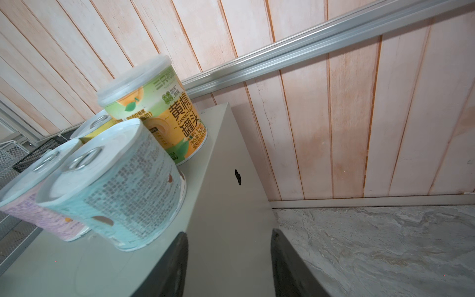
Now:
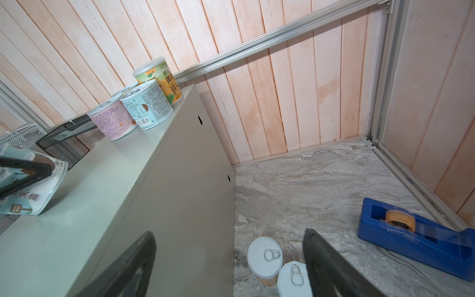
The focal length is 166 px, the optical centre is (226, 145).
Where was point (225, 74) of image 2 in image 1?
[281, 77]
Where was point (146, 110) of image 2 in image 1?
[109, 224]
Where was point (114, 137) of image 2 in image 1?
[61, 237]
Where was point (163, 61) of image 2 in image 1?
[165, 68]
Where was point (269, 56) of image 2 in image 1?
[377, 46]
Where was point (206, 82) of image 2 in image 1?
[246, 89]
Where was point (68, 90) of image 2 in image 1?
[54, 94]
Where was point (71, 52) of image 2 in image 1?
[45, 41]
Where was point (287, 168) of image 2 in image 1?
[371, 235]
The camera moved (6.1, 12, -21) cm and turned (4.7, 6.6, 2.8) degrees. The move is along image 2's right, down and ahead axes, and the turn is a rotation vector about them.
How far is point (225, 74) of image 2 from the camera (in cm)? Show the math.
In image 1: (281, 77)
Lens distortion: small
Corrected for the turn = (281, 77) rotated by (-4.7, -6.6, -2.8) degrees = (256, 92)
Parallax in x = 256 - 225 = 31 px
Pixels from centre = 256 - 226 = 30 px
Depth = (focal length * move right - pixels from centre * move ahead) / parallax = (166 * 6.1 - 30 * (-21)) / 31 = (1012.6 - (-630)) / 31 = 1642.6 / 31 = 53.0 cm
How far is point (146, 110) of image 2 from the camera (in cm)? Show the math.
In image 1: (109, 224)
Lens distortion: small
Corrected for the turn = (109, 224) rotated by (-4.7, -6.6, -2.8) degrees = (76, 257)
Parallax in y = 257 - 110 = 147 px
Pixels from centre = 257 - 145 = 112 px
Depth = (focal length * move down - pixels from centre * move ahead) / parallax = (166 * 12 - 112 * (-21)) / 147 = (1992 - (-2352)) / 147 = 4344 / 147 = 29.6 cm
